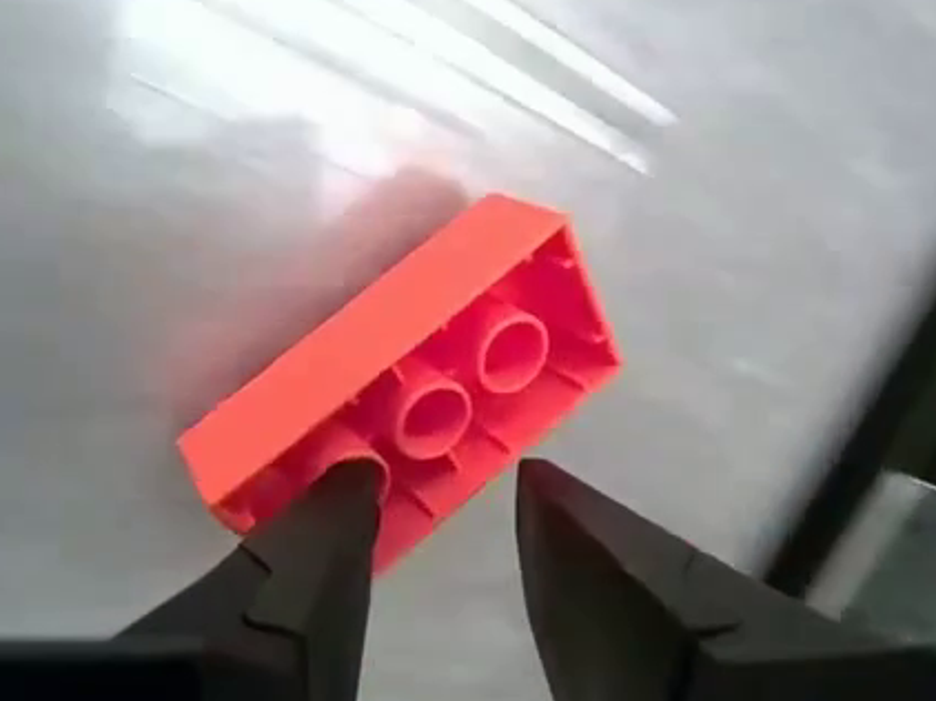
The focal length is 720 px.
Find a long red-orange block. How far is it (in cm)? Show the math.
Location: (460, 356)
Opposite edges: (246, 531), (581, 265)
Size in pixels = sqrt((581 - 246)^2 + (531 - 265)^2) = 428 px
Physical size: about 6.3 cm
Depth = focal length * physical size / size in pixels = 720 * 6.3 / 428 = 10.6 cm
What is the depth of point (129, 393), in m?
0.110
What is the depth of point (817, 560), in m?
0.208
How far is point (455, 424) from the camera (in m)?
0.108
